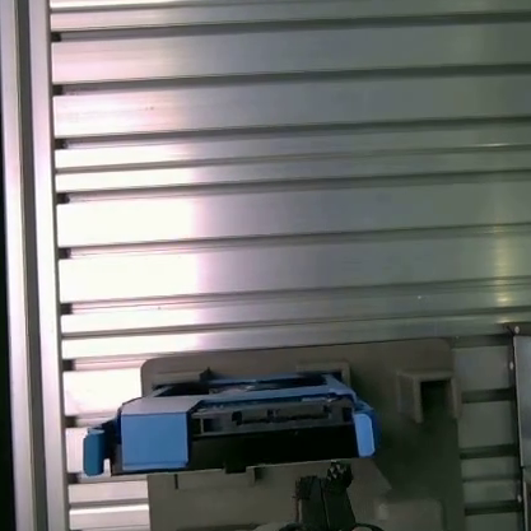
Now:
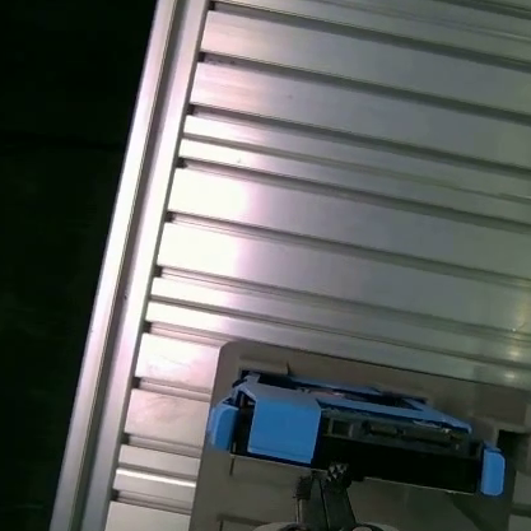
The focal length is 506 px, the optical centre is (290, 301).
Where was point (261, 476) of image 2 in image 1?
[208, 483]
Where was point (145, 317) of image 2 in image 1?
[62, 356]
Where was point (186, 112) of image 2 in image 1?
[54, 148]
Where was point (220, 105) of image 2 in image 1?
[90, 132]
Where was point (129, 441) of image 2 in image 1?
[77, 480]
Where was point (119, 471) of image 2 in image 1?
[72, 512]
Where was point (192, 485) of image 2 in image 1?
[146, 508]
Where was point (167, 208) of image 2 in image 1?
[58, 245]
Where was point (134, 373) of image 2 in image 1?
[64, 413]
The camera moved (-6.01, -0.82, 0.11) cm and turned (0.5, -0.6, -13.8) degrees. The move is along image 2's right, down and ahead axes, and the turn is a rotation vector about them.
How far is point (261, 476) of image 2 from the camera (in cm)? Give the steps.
Same point in image 1: (208, 483)
Lens distortion: small
Without the rotation = (208, 483) rotated by (-0.5, 0.6, 13.8) degrees = (172, 463)
Shift in x = 172 − 261 = -89 px
Pixels from centre = 172 − 290 = -118 px
Depth = (focal length × move right − pixels from centre × move ahead) ÷ shift = (506 × (-6.01) − (-118) × 0.11) ÷ (-89) = (-3041.06 − (-12.98)) ÷ (-89) = -3028.08 ÷ (-89) = 34.0 cm
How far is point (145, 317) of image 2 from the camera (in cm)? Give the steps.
Same point in image 1: (62, 356)
Lens distortion: small
Without the rotation = (62, 356) rotated by (-0.5, 0.6, 13.8) degrees = (61, 305)
Shift in x = 61 − 145 = -84 px
Pixels from centre = 61 − 290 = -229 px
Depth = (focal length × move right − pixels from centre × move ahead) ÷ shift = (506 × (-6.01) − (-229) × 0.11) ÷ (-84) = (-3041.06 − (-25.19)) ÷ (-84) = -3015.87 ÷ (-84) = 35.9 cm
